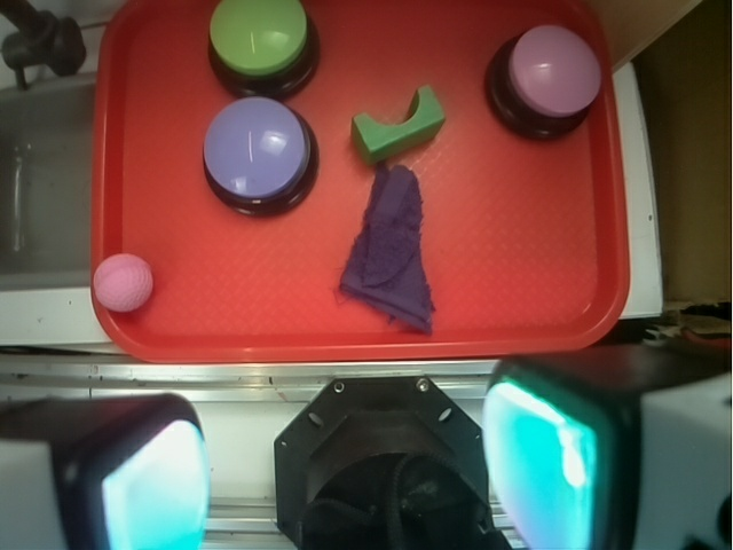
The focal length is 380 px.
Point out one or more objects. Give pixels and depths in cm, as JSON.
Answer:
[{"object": "ball", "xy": [123, 282], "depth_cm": 25.2}, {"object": "lavender", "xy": [258, 150], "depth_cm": 25.7}, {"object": "pink button", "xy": [549, 76], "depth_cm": 26.9}, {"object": "green block", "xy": [397, 142], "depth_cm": 27.1}]

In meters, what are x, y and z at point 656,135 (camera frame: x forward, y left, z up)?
(0.293, -0.259, 0.122)

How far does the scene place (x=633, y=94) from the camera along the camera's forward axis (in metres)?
0.30

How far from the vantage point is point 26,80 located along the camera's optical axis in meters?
0.30

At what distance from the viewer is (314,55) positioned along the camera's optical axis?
0.28 m

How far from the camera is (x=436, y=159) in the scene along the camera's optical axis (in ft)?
0.97

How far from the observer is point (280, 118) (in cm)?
25.8

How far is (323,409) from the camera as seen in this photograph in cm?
26.5

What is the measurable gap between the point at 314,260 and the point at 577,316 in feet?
0.69

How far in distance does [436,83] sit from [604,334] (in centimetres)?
23.7

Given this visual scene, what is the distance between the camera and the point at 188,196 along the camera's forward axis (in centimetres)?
29.2

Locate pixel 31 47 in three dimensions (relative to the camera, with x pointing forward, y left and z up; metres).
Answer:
(0.267, 0.255, 0.187)

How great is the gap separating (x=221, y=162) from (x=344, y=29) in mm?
155

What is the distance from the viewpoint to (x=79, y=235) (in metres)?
0.29

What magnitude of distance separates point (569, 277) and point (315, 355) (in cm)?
20.7
